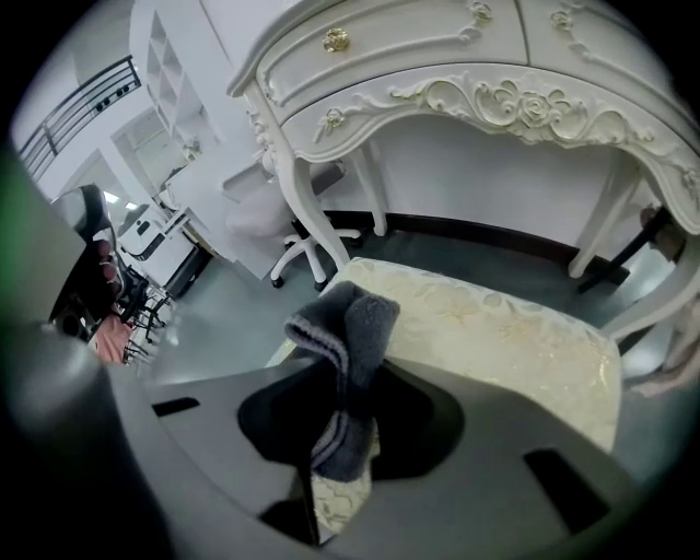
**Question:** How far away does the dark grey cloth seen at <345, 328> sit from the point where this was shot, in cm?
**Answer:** Roughly 9.0 centimetres

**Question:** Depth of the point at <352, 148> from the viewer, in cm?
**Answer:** Roughly 21.8 centimetres

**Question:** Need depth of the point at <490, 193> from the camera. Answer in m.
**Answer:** Roughly 0.470 metres

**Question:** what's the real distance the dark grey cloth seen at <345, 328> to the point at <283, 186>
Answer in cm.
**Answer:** Roughly 41.7 centimetres

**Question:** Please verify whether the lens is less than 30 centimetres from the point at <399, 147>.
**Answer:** No

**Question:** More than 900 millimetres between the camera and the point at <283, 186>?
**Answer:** No

